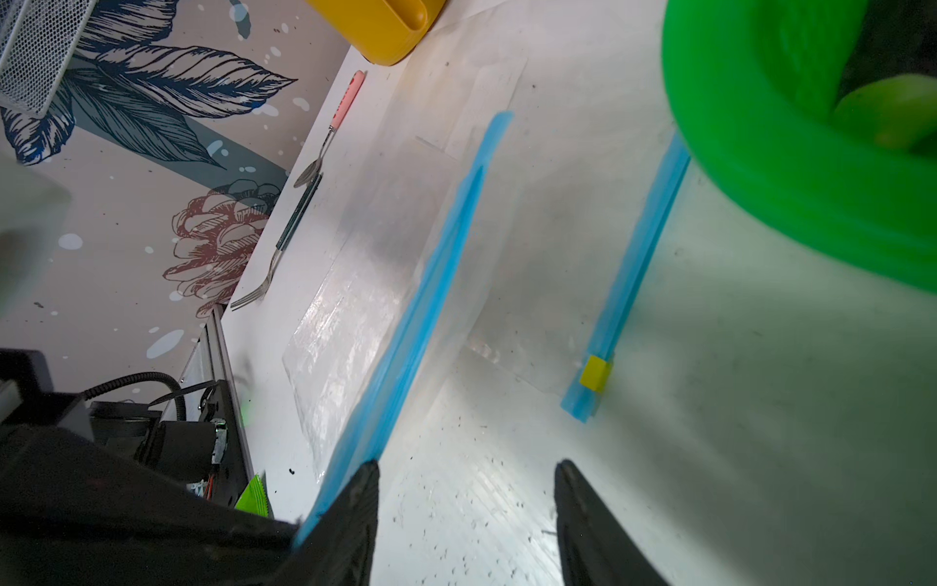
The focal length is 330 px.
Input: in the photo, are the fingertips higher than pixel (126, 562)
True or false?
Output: true
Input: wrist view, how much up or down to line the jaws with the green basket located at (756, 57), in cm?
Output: up: 9.8 centimeters
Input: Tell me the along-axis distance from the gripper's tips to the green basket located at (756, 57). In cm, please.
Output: 2.1 centimeters
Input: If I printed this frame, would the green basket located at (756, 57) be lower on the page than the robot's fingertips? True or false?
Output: false
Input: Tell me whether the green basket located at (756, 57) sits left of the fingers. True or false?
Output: false
